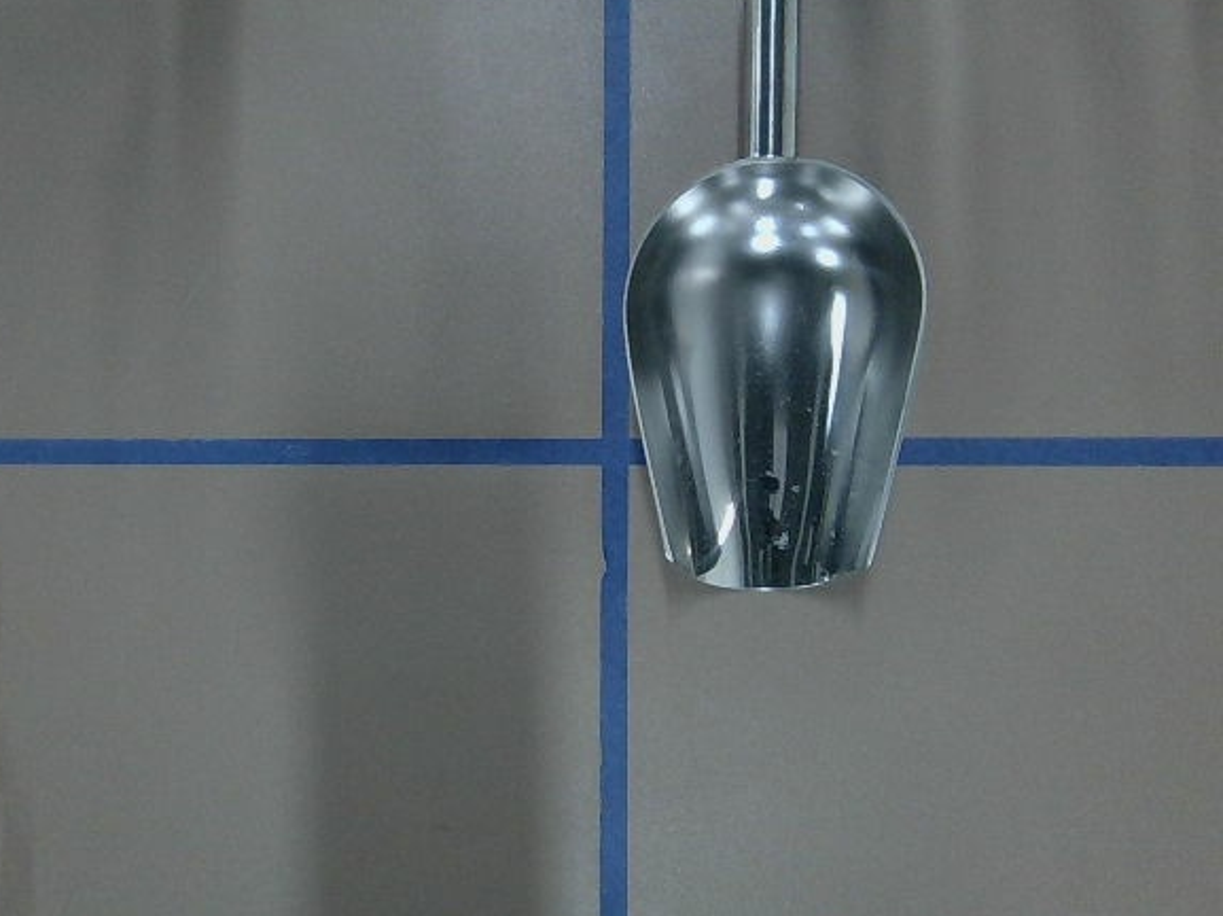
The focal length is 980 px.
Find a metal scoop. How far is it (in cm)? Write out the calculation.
Location: (778, 289)
Edges: (639, 253), (916, 253)
Span in pixels = 916 − 639 = 277 px
Real span ≈ 8.8 cm
Depth = focal length × real span ÷ span in pixels = 980 × 8.8 ÷ 277 = 31.1 cm
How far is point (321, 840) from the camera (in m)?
0.364
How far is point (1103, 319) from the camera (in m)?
0.349
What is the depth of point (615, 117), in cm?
37.1
